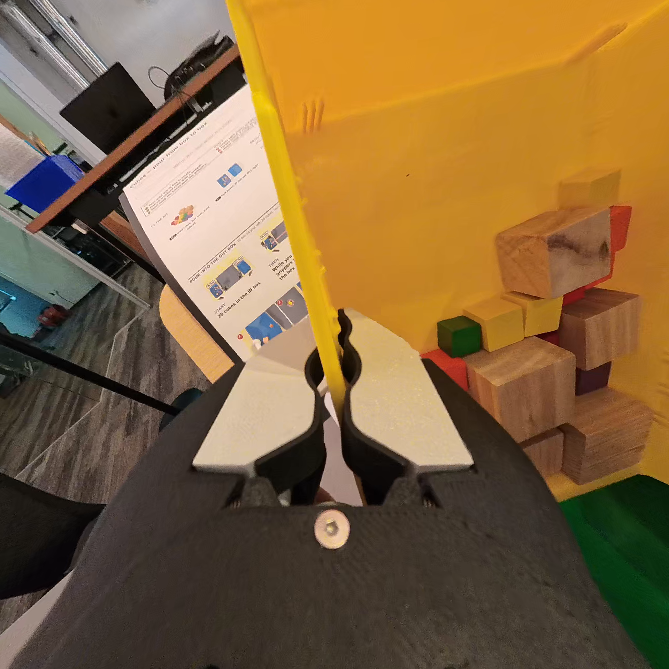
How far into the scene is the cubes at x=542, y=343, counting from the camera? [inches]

The camera is 6.9 inches from the cubes at x=542, y=343.

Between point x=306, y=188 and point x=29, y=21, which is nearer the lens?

Should be point x=306, y=188.

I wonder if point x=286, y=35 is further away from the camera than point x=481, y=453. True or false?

True

